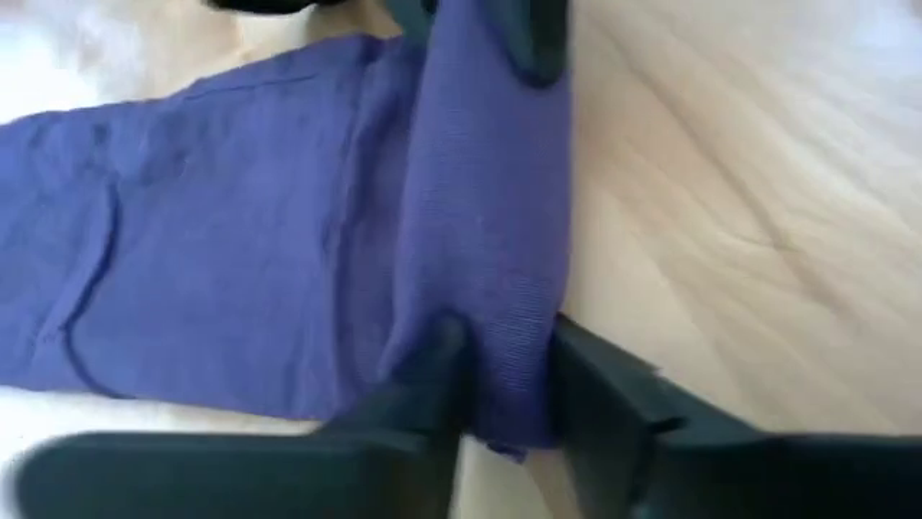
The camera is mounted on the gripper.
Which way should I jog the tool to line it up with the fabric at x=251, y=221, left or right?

left

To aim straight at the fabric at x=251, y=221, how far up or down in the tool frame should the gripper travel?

up by 1.5cm

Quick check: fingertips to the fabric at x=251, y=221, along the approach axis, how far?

5.6cm

